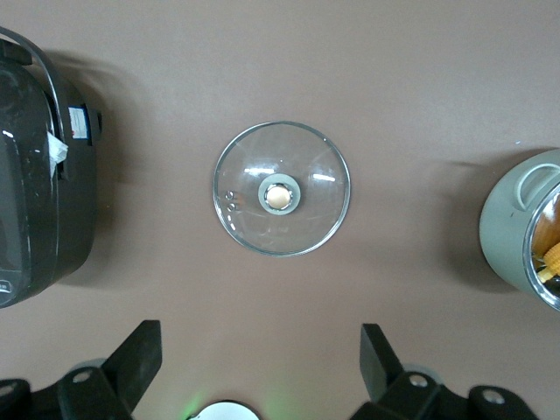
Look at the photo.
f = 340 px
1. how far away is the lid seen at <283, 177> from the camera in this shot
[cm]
56.4 cm
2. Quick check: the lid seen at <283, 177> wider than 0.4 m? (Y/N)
N
